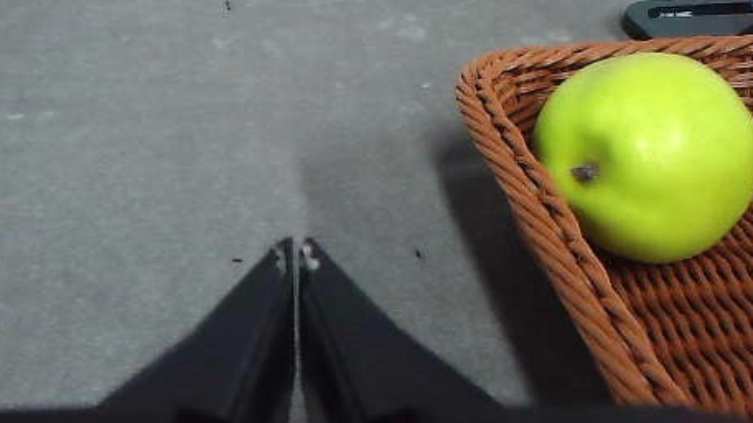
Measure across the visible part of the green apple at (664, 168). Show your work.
Real span ~ 7.0 cm
Endpoints: (598, 62), (711, 244)
Span in the image = sqrt((711 - 598)**2 + (244 - 62)**2) = 214 px
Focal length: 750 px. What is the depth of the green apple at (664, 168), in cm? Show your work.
Distance = focal length * real span / span in the image = 750 * 7.0 / 214 = 24.5 cm
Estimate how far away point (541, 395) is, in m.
0.25
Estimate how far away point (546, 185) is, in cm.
23.3
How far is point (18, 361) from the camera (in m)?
0.26
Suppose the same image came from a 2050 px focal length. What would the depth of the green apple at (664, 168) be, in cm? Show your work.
Distance = focal length * real span / span in the image = 2050 * 7.0 / 214 = 67.1 cm
